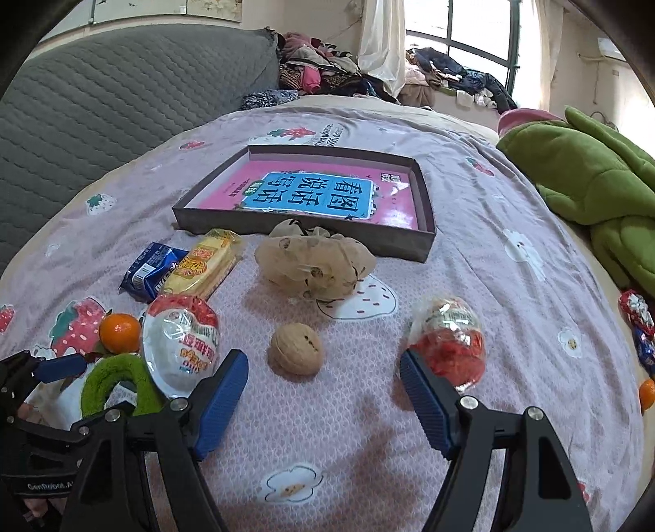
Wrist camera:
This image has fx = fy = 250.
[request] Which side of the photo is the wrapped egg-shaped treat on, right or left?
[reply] right
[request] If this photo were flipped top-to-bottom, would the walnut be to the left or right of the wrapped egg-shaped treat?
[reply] left
